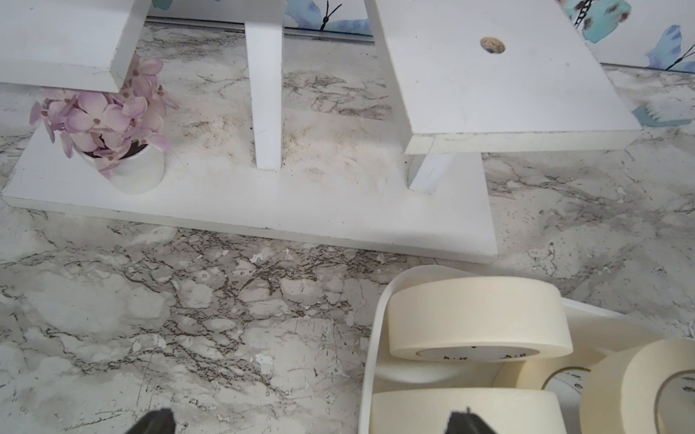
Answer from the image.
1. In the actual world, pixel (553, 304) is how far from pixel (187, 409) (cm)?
That's roughly 26.5 centimeters.
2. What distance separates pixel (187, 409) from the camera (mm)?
Depth: 254 millimeters.
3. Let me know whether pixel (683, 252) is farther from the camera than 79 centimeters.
no
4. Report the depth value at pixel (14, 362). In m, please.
Depth: 0.243 meters.
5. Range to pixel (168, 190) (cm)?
I'd say 32.1 centimeters.
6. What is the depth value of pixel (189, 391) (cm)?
That's 26.0 centimeters.
